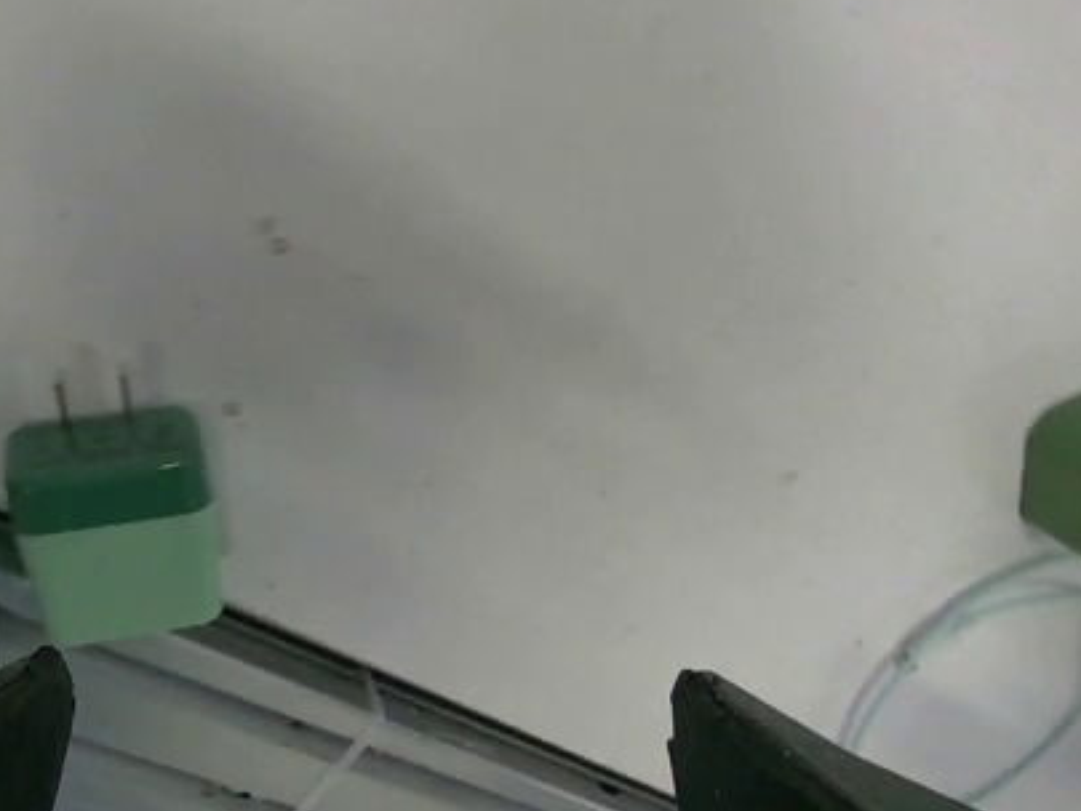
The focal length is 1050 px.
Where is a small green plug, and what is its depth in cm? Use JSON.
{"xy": [113, 524], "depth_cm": 21.7}
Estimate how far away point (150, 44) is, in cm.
19.4
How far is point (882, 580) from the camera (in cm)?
33.7
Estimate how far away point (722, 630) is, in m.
0.33
